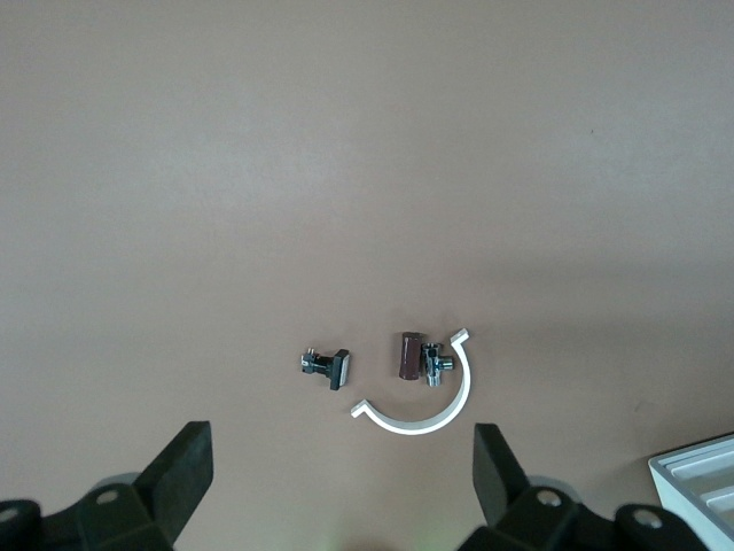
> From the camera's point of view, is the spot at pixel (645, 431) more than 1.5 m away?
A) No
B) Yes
A
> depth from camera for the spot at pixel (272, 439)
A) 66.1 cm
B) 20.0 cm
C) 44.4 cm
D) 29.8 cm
A
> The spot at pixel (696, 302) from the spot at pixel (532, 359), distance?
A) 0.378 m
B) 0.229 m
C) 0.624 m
B
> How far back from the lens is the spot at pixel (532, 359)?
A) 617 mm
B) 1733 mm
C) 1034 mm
A
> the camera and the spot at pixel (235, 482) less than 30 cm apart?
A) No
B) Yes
A
